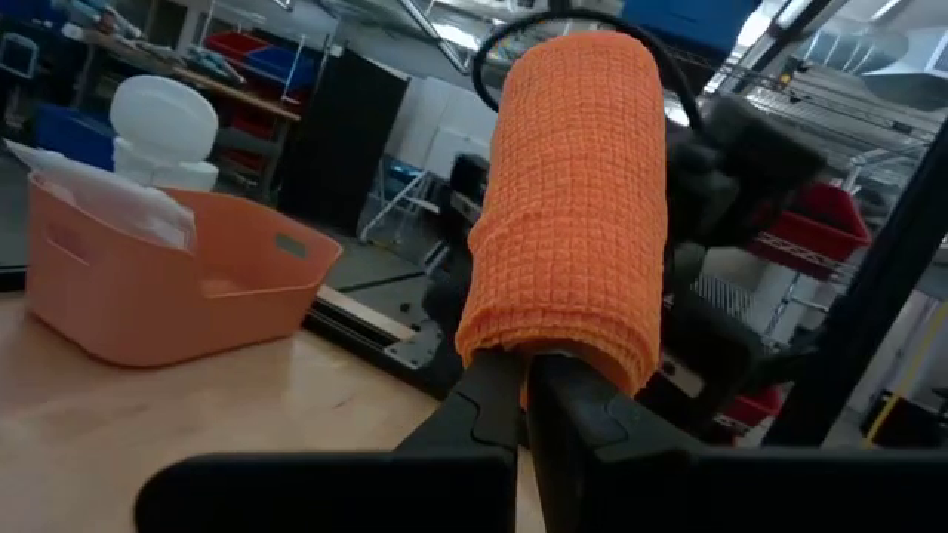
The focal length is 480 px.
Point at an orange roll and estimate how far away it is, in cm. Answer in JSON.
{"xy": [568, 234], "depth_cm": 10.7}
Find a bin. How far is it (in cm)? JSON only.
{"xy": [156, 305], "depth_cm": 38.6}
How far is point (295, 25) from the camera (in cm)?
470.5
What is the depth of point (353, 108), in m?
3.902
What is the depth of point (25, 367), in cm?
35.7
